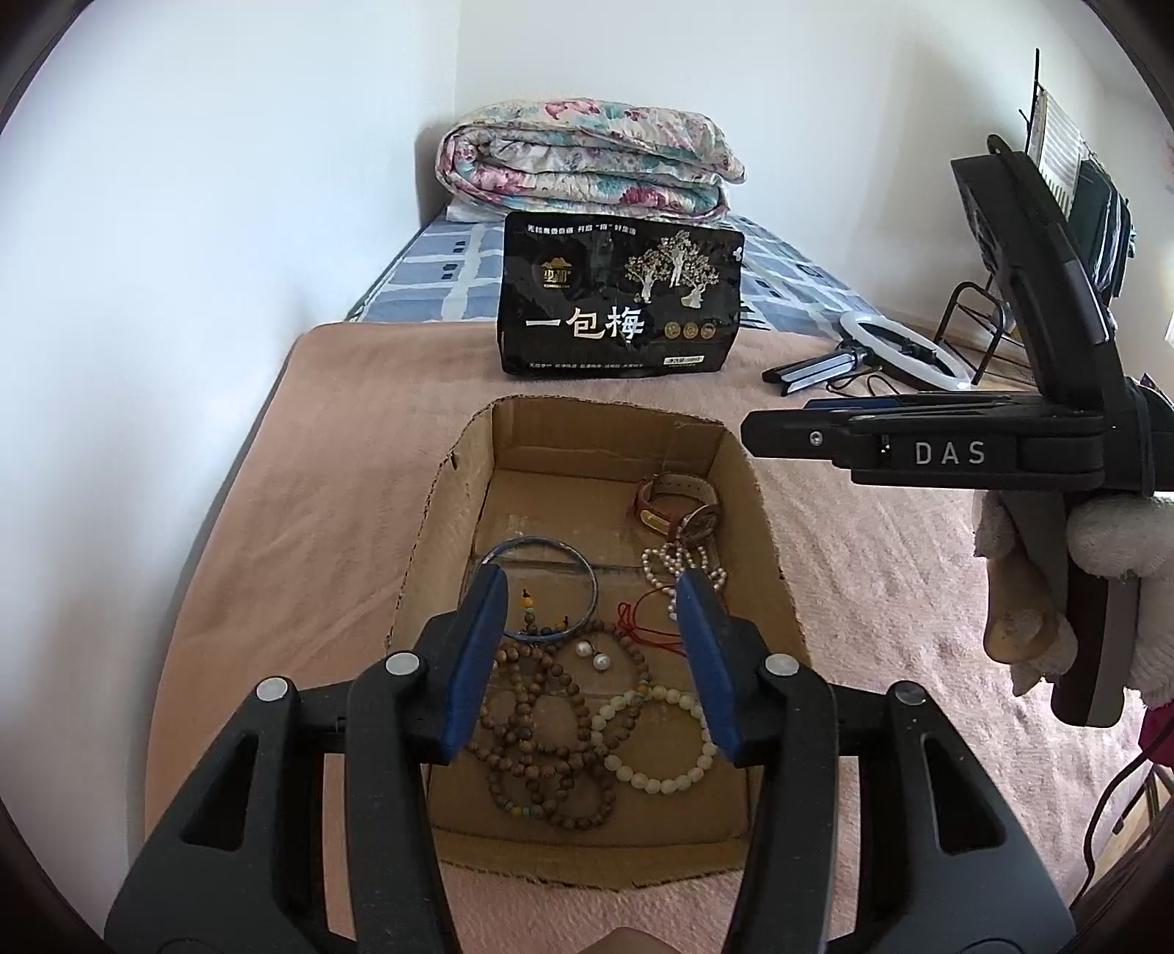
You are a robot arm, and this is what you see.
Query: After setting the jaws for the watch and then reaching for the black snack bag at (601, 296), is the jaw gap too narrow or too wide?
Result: too narrow
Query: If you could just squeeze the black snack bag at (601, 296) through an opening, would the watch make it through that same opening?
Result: yes
